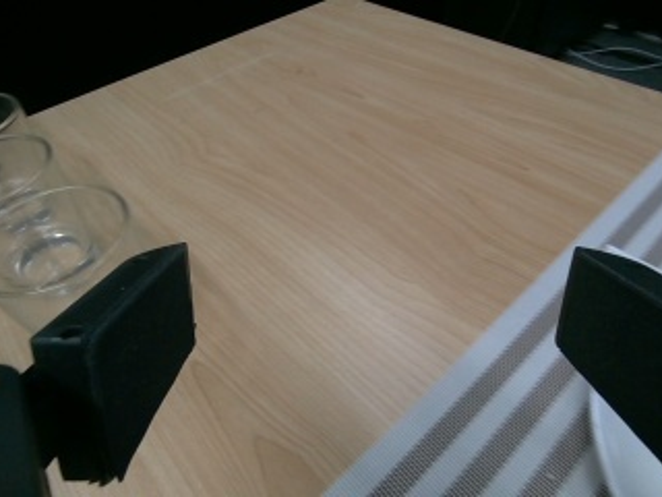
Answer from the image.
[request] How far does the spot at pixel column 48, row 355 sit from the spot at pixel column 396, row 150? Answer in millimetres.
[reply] 352 mm
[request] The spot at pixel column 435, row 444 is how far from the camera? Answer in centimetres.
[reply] 21.8 cm
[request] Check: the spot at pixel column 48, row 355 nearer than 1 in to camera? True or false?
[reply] False
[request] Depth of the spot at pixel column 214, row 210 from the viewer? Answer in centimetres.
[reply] 34.3 cm
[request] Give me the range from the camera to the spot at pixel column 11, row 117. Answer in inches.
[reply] 11.5 in
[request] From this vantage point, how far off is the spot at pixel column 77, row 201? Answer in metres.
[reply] 0.247 m
